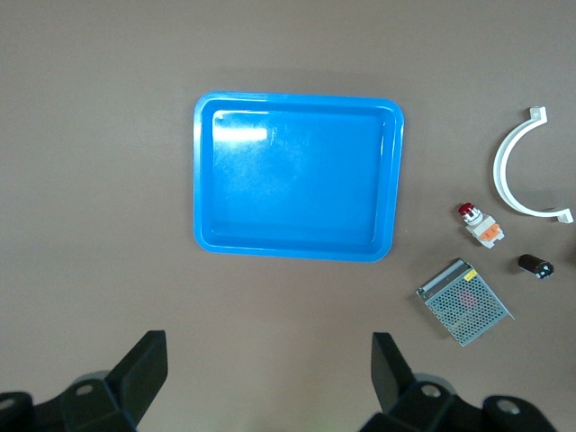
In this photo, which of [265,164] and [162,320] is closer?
[265,164]

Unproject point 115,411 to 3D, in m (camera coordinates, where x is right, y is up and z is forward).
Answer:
(-0.045, -0.049, 0.088)

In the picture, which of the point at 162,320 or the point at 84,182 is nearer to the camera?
the point at 84,182

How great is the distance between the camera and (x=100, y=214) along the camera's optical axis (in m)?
0.617

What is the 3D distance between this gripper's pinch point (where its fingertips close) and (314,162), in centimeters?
45.4

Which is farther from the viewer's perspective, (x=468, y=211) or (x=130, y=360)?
(x=468, y=211)

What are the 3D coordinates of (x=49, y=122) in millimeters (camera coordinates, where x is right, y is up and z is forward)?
(-413, 166, 591)

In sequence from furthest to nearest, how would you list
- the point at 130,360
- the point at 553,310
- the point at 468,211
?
the point at 553,310
the point at 468,211
the point at 130,360

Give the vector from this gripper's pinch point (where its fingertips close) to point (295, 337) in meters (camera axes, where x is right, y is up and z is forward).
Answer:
(0.019, -0.156, 0.484)

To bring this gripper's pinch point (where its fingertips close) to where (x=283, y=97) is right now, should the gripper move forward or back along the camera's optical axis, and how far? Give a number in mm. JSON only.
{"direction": "forward", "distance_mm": 376}

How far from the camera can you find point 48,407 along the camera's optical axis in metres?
0.104

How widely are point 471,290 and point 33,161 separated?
78.3 centimetres

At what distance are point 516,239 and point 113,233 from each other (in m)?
0.709

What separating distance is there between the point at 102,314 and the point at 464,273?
0.655 metres

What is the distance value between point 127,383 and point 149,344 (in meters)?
0.020

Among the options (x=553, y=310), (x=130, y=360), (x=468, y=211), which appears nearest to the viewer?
(x=130, y=360)

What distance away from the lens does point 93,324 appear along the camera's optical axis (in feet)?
2.157

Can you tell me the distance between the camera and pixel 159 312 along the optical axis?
25.53 inches

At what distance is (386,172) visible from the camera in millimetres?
569

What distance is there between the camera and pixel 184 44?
0.560m

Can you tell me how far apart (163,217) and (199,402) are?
1.224 ft

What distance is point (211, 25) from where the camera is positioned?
1.816ft

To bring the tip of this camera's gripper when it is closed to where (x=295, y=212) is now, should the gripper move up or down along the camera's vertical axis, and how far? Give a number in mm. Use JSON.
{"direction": "up", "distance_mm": 74}

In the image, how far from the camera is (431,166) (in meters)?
0.582

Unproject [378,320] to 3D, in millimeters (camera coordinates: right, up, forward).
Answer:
(160, -185, 636)

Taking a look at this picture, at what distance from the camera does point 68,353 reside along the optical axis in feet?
2.200

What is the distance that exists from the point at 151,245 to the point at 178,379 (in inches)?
10.65
